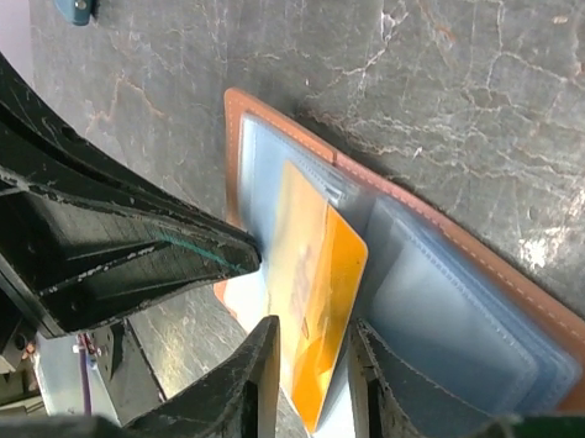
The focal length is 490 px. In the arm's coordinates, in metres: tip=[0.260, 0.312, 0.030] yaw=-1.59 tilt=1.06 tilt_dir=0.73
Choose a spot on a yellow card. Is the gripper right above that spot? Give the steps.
Yellow card: pixel (317, 253)
Where the gripper would land: (328, 323)
Gap right in the image ≈ -0.003 m
Gap up in the image ≈ 0.023 m
Image right, in the arm's axes = (cos(yaw), sin(yaw)) = (cos(-1.59), sin(-1.59)) = (-0.019, -1.000)
Image up, in the arm's axes = (-sin(yaw), cos(yaw)) = (1.000, -0.019)
Move = gap right × image right + gap up × image up = -0.003 × (-0.019, -1.000) + 0.023 × (1.000, -0.019) = (0.023, 0.003) m
New position = tip + move = (0.260, 0.312) + (0.023, 0.003) = (0.283, 0.315) m
Distance to move = √(0.023² + 0.003²) = 0.023 m
Lined up (within 0.02 m)? 0.023 ≥ 0.02, so no
